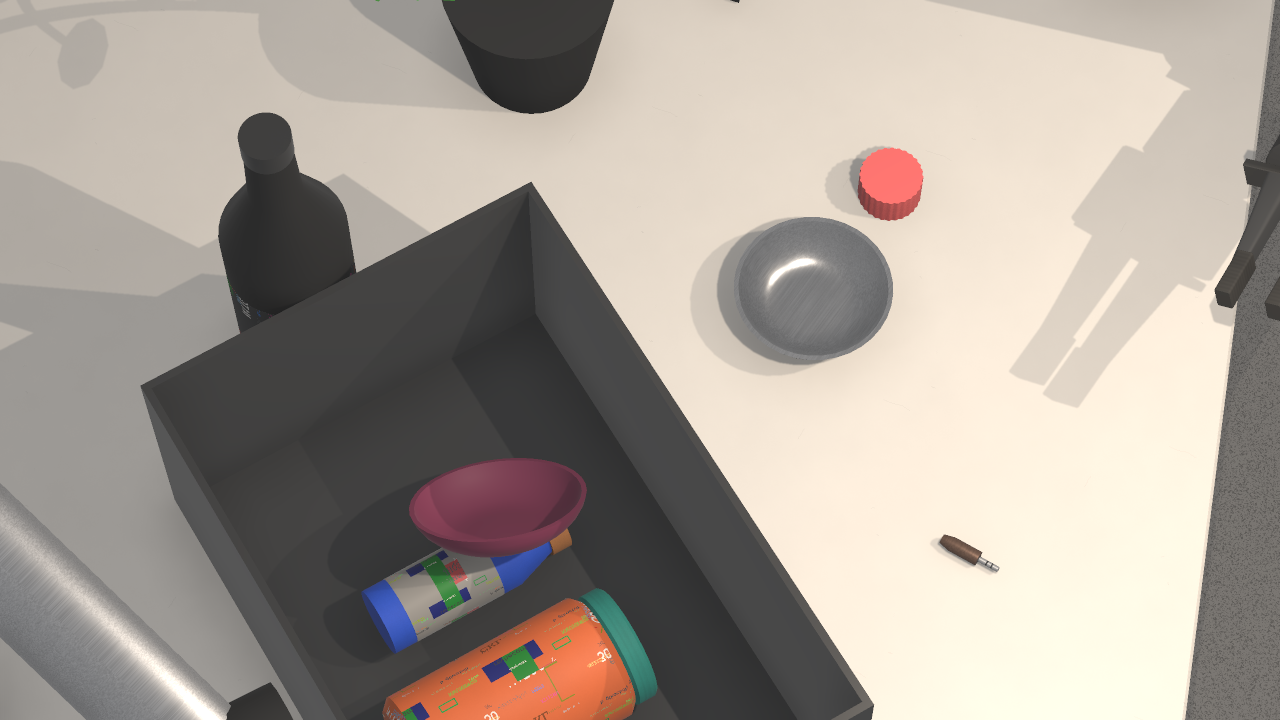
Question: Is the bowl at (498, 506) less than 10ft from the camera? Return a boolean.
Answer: True

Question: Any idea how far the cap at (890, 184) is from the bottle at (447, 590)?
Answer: About 1.3ft.

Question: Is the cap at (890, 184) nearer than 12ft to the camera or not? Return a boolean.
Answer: True

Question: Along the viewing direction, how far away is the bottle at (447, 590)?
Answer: About 7.1ft.

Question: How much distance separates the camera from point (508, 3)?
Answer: About 7.4ft.

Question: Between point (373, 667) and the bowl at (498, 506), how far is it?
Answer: About 0.4ft.

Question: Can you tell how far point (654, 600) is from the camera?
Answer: About 7.2ft.

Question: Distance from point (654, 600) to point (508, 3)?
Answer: About 1.3ft.

